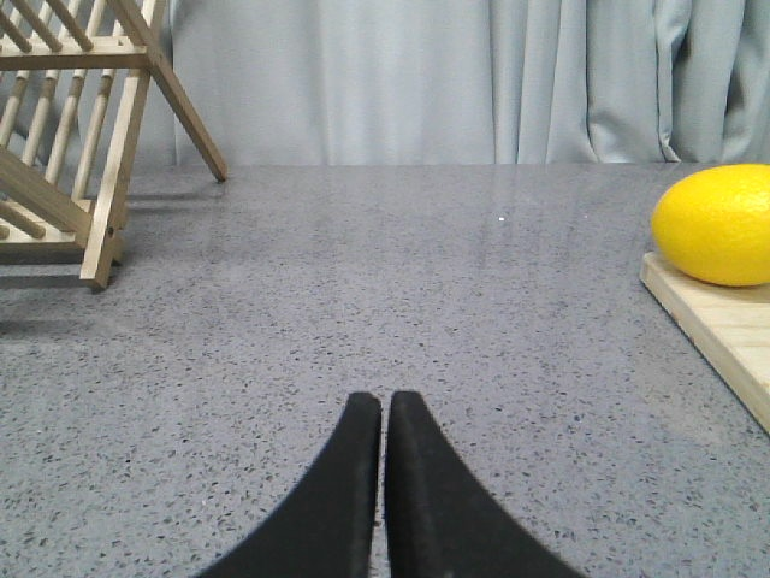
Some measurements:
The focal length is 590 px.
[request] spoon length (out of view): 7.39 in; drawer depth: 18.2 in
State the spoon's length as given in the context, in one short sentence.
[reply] The spoon's length is given as 7.39 in.
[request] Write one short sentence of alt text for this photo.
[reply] A dark gripper points across a speckled grey counter toward a wooden rack, a yellow object on a board and pale curtains.
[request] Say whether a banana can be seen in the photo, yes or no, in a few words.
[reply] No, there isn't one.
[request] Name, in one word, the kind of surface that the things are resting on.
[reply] Countertop
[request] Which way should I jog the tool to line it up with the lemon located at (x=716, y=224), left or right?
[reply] right
